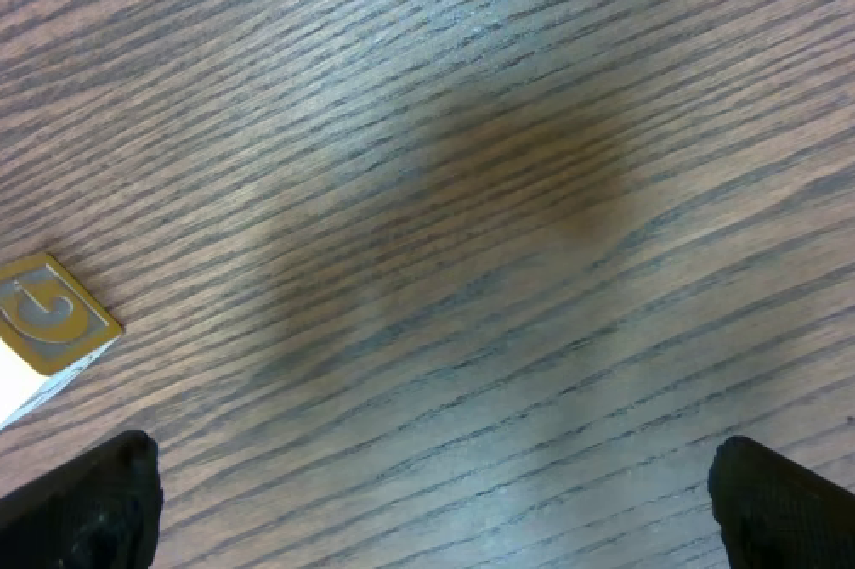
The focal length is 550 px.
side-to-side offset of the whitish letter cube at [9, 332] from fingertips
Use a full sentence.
Measured sideways from the fingers, the position of the whitish letter cube at [9, 332] is 99 mm left.
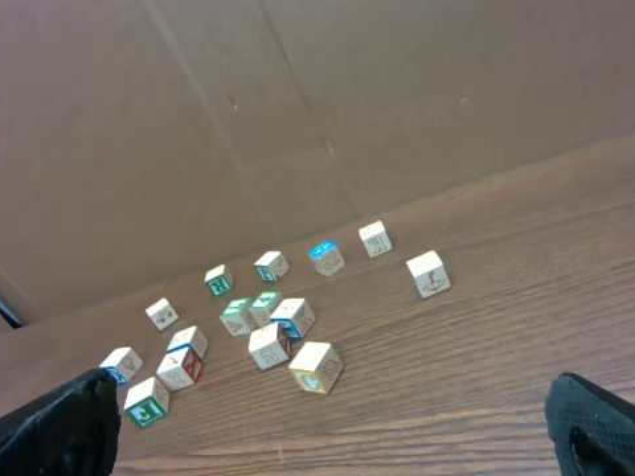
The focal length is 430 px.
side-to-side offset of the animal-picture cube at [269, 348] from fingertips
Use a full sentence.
Measured sideways from the fingers, the position of the animal-picture cube at [269, 348] is 73 mm left.
